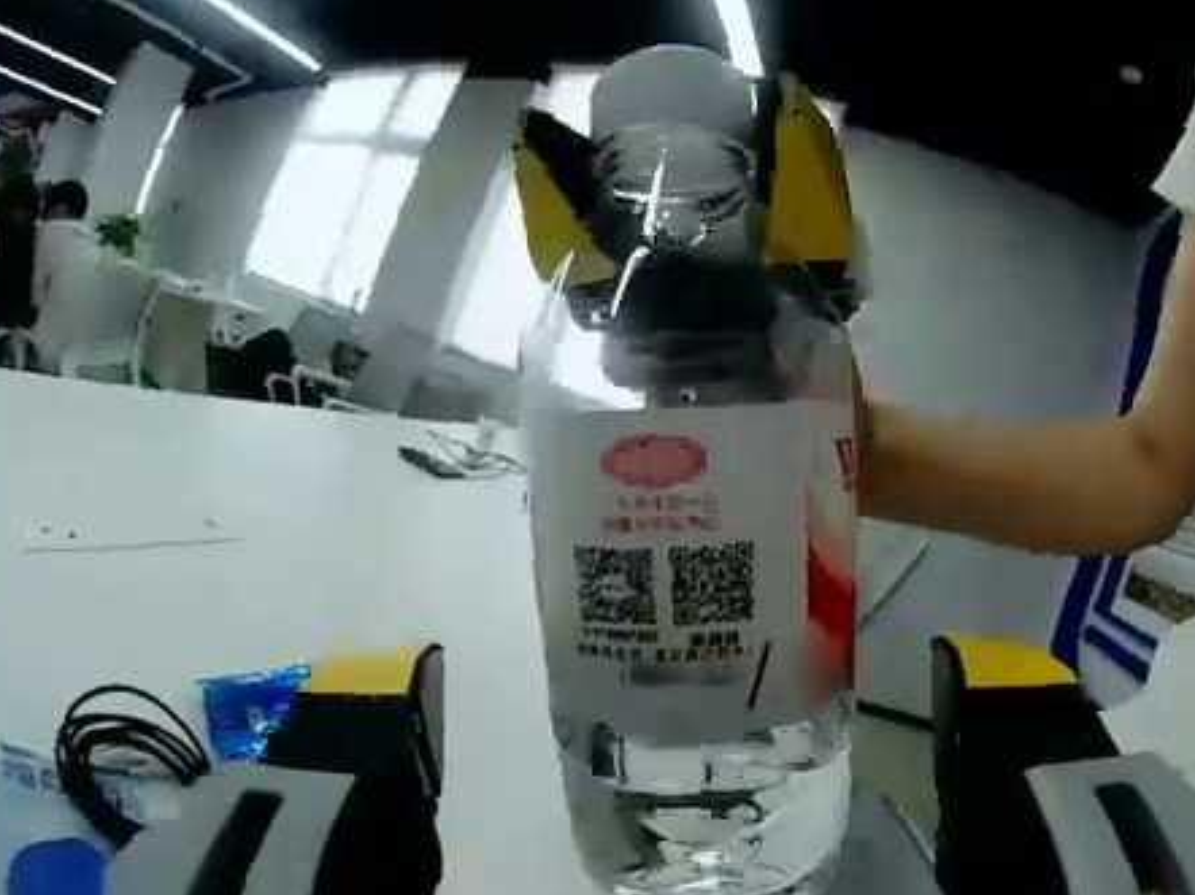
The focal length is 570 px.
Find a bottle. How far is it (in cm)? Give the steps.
Location: (688, 374)
Edge pixels: (531, 503), (853, 493)
Size in pixels = √((853 − 531)² + (503 − 493)²) = 322 px
Actual size ≈ 4.7 cm
Distance = focal length × actual size ÷ size in pixels = 570 × 4.7 ÷ 322 = 8.3 cm
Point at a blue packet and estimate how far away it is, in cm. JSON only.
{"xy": [244, 704], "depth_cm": 26.9}
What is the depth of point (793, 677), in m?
0.074
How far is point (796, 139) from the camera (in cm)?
8.2
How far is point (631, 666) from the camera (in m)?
0.074
